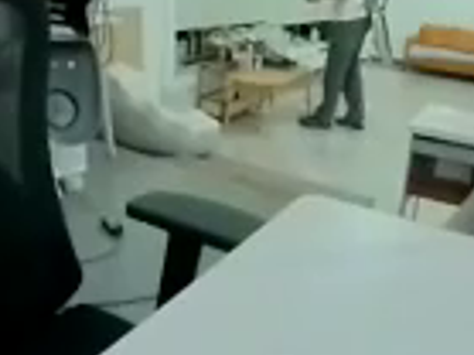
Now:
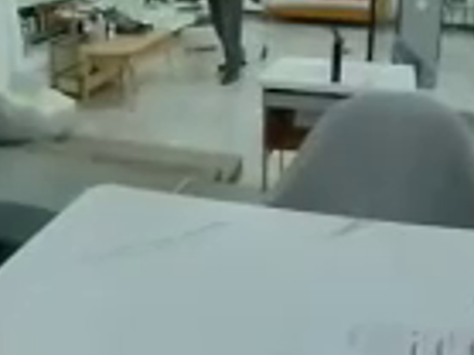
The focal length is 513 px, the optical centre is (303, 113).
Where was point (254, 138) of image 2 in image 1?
[391, 181]
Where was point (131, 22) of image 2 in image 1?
[277, 56]
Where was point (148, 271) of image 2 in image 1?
[370, 274]
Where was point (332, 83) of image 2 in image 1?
out of view
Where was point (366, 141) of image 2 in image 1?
out of view
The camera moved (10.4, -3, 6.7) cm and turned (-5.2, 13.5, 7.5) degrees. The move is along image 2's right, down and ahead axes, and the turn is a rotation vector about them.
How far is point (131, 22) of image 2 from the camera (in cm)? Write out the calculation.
Match in image 1: (277, 56)
Lens distortion: too large to triangulate
Depth ≈ 451.1 cm
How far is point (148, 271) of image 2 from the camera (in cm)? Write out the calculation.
Match in image 1: (370, 274)
Lens distortion: too large to triangulate
Depth ≈ 43.9 cm
